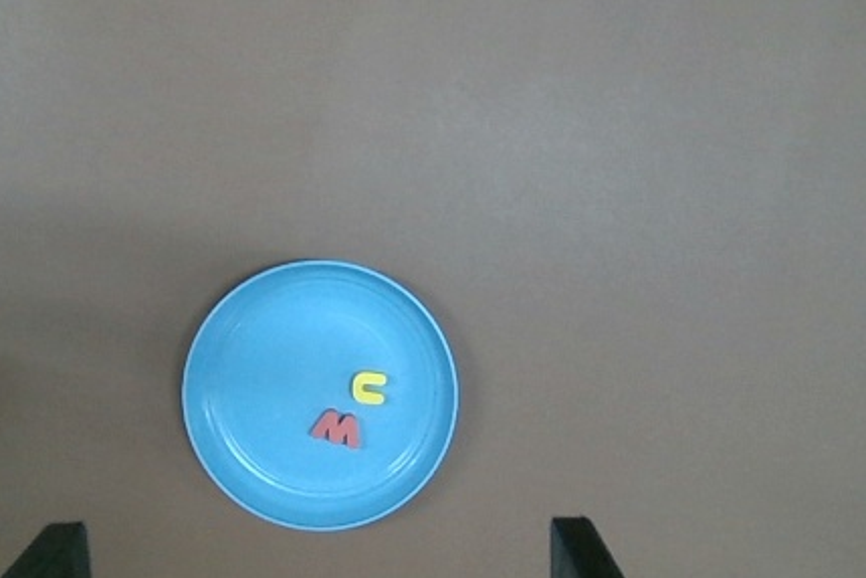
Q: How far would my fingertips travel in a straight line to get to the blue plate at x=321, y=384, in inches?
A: ~16.4 in
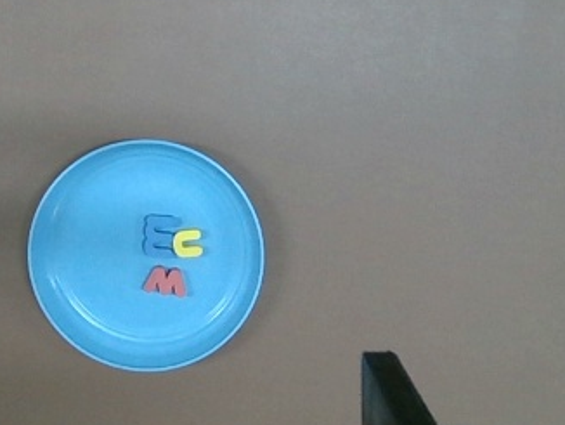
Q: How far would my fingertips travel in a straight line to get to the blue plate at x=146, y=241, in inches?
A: ~16.4 in
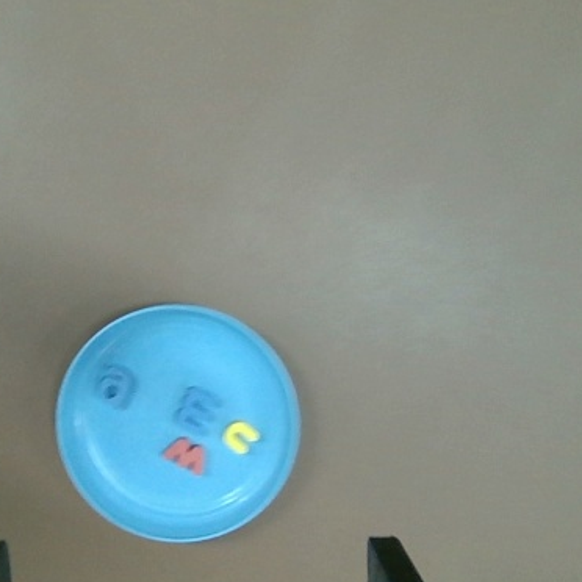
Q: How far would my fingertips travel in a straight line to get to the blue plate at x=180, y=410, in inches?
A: ~13.7 in
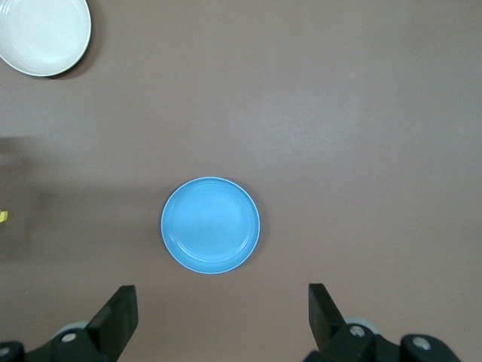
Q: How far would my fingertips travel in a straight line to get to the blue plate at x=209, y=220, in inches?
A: ~17.3 in
